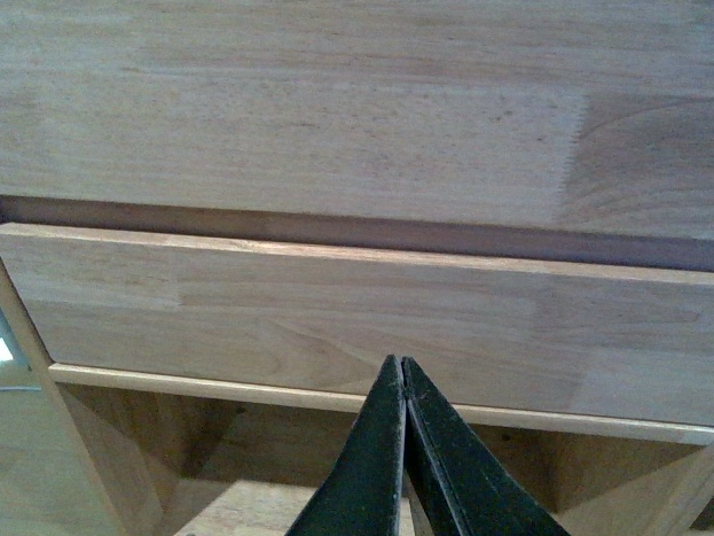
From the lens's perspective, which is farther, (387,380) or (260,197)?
(260,197)

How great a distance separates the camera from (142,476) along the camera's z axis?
580 millimetres

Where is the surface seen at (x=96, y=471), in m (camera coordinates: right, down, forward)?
(-0.279, 0.217, 0.481)

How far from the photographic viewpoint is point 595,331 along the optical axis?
0.316 m

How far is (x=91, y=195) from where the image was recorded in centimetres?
29.8

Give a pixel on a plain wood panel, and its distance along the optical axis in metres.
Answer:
(358,327), 0.334 metres

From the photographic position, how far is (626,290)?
0.296 meters

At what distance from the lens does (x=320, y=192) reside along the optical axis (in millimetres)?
281

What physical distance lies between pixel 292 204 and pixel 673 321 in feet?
0.869

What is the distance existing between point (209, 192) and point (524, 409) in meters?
0.290

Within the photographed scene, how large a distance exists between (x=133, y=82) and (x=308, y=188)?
4.48 inches

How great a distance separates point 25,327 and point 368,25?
35.5 centimetres

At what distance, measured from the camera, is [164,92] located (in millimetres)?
258

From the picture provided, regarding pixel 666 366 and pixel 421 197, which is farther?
pixel 666 366

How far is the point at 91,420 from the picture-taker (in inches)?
18.07

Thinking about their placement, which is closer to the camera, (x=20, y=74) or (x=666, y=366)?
(x=20, y=74)

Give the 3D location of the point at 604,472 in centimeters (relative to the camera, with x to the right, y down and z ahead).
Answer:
(30.1, 24.8, 54.7)

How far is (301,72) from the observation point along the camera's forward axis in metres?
0.245
